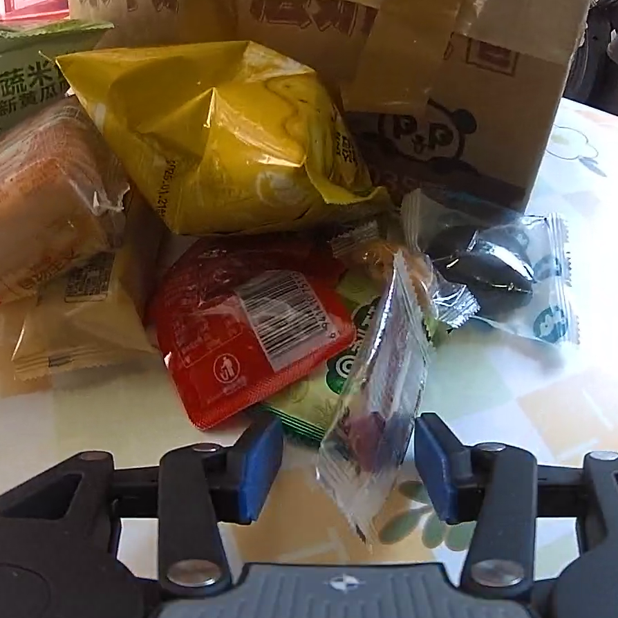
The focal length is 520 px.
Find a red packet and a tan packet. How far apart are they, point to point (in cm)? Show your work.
Red packet: pixel (245, 326), depth ~ 17.3 cm
Tan packet: pixel (85, 326), depth ~ 16.8 cm
Difference across the image ~ 5.9 cm
Depth difference = 17.3 - 16.8 = 0.5 cm
Straight-line distance = sqrt(difference across the image**2 + depth difference**2) = sqrt(5.9**2 + 0.5**2) = 5.9 cm
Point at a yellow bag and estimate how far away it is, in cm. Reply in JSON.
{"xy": [225, 138], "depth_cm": 14.7}
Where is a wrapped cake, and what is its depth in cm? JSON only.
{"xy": [11, 229], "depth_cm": 14.6}
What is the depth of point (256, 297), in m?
0.18
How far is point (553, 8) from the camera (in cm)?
15.8
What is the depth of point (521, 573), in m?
0.06
